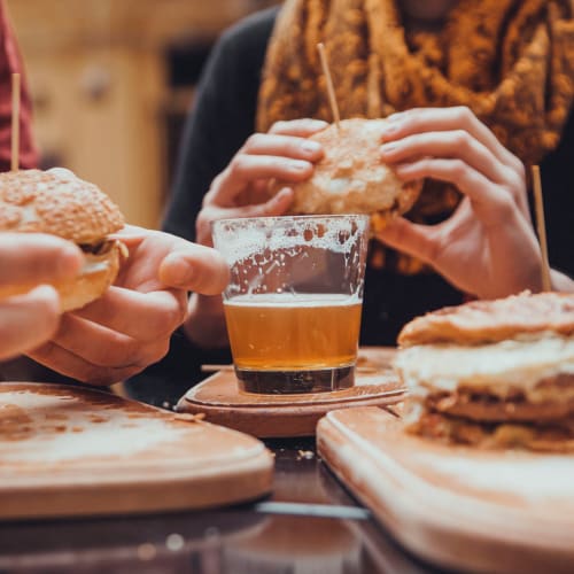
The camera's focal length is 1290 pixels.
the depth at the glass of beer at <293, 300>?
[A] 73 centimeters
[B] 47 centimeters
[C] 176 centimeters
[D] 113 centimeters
A

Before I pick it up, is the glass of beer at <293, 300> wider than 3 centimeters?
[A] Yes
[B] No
A

